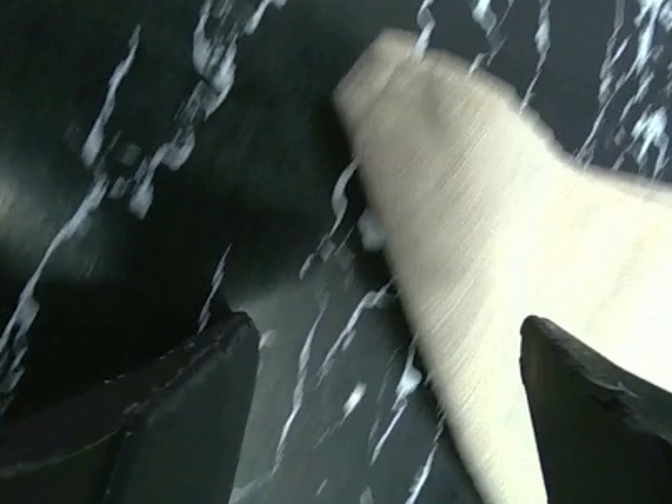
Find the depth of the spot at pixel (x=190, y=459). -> About 10.8 centimeters.
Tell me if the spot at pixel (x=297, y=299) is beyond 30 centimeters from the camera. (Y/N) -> N.
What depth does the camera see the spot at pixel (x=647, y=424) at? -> About 8.4 centimeters from the camera.
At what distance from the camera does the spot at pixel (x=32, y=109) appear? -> Somewhere near 11.9 centimeters.
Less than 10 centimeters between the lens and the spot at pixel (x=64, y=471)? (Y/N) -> Y.
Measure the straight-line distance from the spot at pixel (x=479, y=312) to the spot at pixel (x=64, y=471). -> Best guess: 14.8 centimeters.
